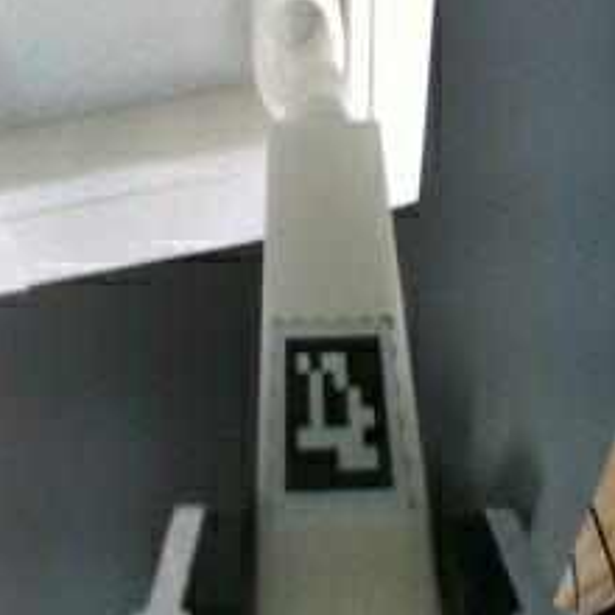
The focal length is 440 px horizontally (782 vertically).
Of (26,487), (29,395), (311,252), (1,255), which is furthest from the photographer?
(26,487)

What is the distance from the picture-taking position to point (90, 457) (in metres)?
0.293

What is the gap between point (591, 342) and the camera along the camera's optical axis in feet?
0.937

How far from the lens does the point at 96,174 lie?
0.176 m

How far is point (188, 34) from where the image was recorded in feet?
0.591

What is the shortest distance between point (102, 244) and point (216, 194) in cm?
5.0

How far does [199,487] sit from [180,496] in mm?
15

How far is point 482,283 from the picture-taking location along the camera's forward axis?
0.838 ft

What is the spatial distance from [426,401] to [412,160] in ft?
0.458

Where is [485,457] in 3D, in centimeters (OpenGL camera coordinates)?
(13.3, -6.3, -33.1)

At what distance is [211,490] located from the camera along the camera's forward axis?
0.321 metres

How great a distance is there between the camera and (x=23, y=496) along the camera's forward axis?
30.6 cm

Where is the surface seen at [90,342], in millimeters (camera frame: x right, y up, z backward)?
(-122, -11, -250)

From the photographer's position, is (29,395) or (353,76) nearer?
(353,76)

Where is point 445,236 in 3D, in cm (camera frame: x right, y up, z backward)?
(7.5, 2.2, -23.8)

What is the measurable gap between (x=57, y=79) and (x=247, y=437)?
0.166 metres

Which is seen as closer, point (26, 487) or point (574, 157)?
point (574, 157)

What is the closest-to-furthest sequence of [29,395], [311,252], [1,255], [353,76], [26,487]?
[311,252]
[353,76]
[1,255]
[29,395]
[26,487]

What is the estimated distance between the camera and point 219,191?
0.182 metres

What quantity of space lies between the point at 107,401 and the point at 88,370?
0.018m

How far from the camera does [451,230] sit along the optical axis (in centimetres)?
23.8

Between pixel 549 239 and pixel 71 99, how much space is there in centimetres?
24.3
